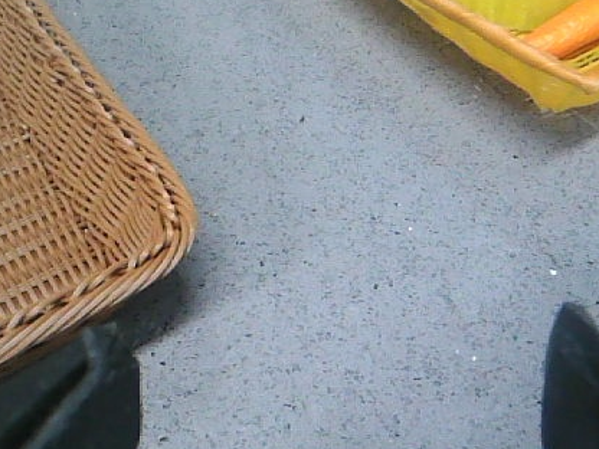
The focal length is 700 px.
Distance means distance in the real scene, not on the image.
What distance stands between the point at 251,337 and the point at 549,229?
0.17 m

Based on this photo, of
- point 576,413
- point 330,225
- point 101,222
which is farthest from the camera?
point 330,225

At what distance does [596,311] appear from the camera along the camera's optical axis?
349 millimetres

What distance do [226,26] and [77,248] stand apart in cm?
22.2

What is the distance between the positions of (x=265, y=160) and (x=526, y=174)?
0.16 meters

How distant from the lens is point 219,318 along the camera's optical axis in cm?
35.5

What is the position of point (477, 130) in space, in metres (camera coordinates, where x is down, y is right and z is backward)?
(-0.060, 0.112, -0.440)

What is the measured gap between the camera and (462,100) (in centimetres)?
45.8

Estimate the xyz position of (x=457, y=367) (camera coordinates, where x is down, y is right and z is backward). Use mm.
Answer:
(68, 75, -332)

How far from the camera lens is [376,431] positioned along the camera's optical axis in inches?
12.34

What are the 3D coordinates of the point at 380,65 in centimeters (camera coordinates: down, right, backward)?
(-11.0, 5.6, -48.4)

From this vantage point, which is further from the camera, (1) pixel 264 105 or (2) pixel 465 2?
(2) pixel 465 2

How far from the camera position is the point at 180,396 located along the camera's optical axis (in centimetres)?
32.8

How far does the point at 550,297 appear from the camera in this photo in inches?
14.05

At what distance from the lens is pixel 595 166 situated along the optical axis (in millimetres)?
417

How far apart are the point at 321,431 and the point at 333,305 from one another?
0.219 ft

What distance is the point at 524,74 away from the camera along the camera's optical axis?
1.347 ft

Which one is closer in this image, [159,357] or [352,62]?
[159,357]

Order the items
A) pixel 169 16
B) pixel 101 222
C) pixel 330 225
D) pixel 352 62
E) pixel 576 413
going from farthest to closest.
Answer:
pixel 169 16
pixel 352 62
pixel 330 225
pixel 101 222
pixel 576 413

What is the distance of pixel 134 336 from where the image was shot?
0.35 m

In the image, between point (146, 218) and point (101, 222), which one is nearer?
point (146, 218)

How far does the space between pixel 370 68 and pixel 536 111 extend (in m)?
0.12

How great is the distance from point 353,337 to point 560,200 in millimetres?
153
